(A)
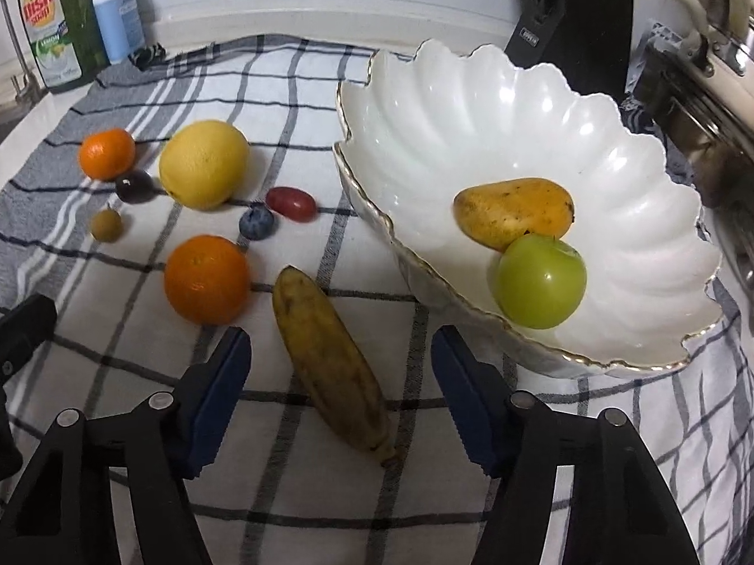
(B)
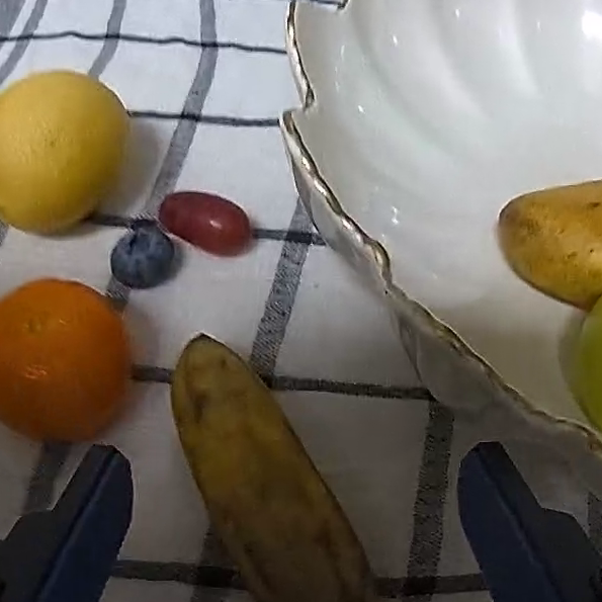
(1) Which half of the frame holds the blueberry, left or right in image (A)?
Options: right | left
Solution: left
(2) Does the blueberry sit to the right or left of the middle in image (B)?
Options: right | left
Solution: left
